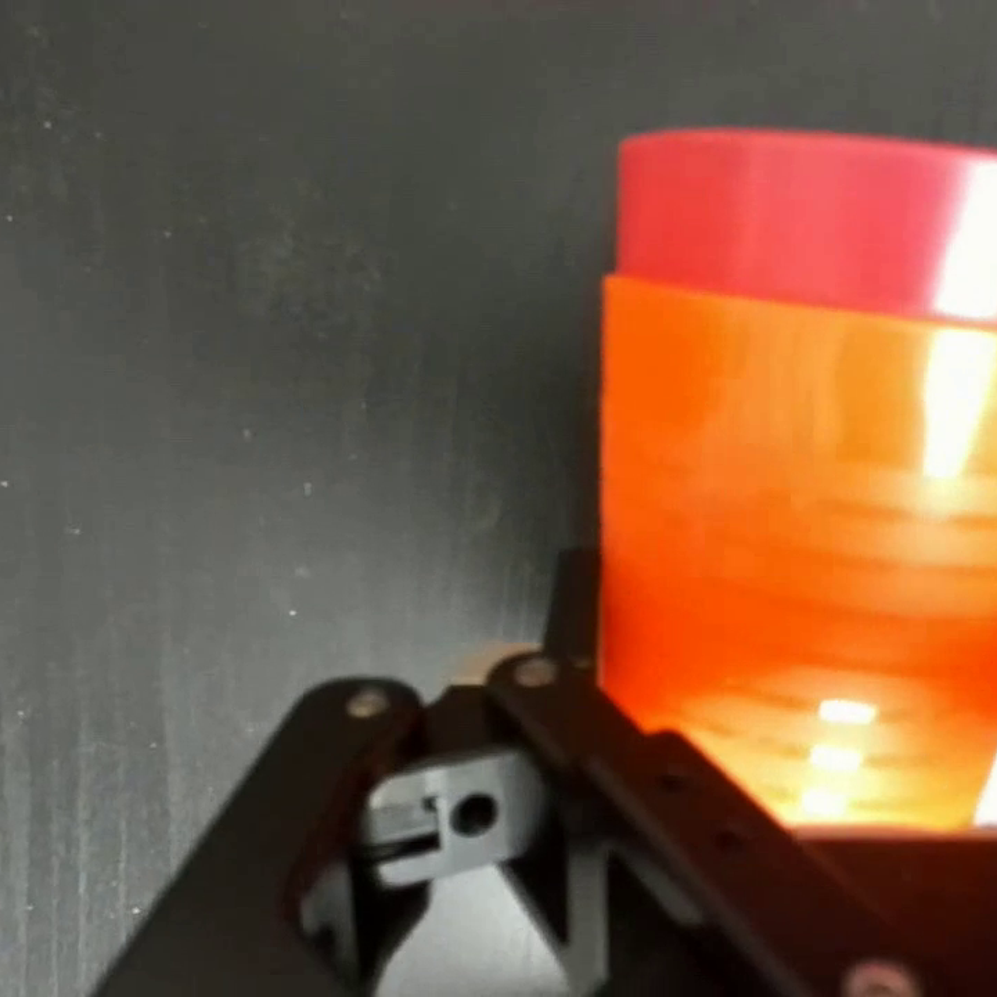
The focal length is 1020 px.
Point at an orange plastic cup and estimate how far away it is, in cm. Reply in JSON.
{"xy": [856, 454], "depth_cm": 11.7}
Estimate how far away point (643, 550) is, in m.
0.14
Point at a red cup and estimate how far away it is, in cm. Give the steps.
Location: (911, 230)
Edges: (887, 313), (905, 141)
Span in the image = sqrt((905 - 887)^2 + (313 - 141)^2) = 173 px
True span ≈ 1.8 cm
Distance from the camera = focal length * true span / span in the image = 1020 * 1.8 / 173 = 10.6 cm
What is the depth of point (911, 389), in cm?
11.3
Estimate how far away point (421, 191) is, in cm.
18.4
